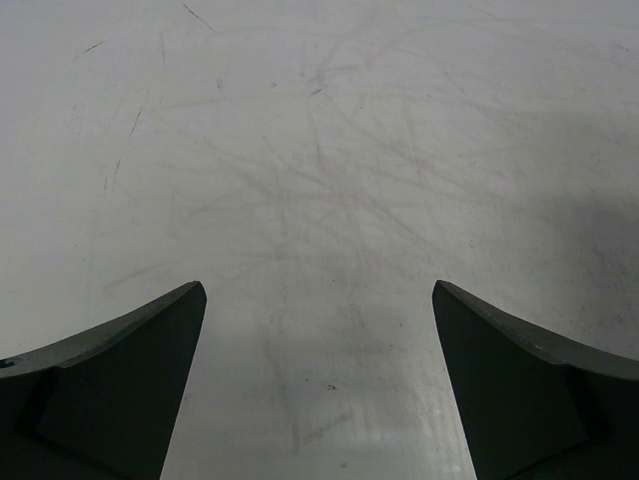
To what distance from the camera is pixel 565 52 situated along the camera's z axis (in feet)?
0.912

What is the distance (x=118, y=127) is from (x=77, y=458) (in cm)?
22.4

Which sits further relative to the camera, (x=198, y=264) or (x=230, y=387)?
(x=198, y=264)

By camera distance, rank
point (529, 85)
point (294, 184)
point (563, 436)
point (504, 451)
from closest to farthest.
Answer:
point (563, 436) < point (504, 451) < point (294, 184) < point (529, 85)

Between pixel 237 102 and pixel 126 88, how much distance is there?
0.077 metres

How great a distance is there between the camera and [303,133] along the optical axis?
0.812 ft

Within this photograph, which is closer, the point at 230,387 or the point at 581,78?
the point at 230,387

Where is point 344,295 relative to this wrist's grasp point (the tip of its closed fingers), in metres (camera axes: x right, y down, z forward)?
(0.014, 0.009, 0.057)

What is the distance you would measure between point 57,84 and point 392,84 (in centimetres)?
22.7

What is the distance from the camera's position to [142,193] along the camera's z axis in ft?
0.754

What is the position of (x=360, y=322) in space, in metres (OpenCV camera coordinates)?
(0.020, 0.039, 0.201)

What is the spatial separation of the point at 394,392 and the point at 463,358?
7.8 cm

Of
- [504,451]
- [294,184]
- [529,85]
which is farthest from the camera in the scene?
[529,85]

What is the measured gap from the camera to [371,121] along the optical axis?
0.252 metres

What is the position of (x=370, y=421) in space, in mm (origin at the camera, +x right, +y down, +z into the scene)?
(23, 82, 183)

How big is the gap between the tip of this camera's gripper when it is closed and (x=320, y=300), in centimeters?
5.7

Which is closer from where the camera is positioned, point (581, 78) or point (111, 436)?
point (111, 436)

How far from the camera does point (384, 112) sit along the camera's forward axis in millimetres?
255

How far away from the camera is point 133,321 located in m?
0.103

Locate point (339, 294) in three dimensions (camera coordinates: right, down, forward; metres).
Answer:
(0.009, 0.025, 0.207)

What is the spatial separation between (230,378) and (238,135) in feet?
0.478

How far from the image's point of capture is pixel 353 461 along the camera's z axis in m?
0.176

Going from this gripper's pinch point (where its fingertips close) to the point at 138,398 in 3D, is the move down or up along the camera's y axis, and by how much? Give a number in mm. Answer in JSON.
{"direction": "down", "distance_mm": 21}

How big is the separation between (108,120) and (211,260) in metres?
0.124

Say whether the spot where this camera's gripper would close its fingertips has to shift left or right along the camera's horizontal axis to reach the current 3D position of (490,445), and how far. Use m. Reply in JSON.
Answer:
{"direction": "right", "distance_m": 0.046}

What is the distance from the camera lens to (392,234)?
22.1cm

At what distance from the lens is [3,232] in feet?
0.720
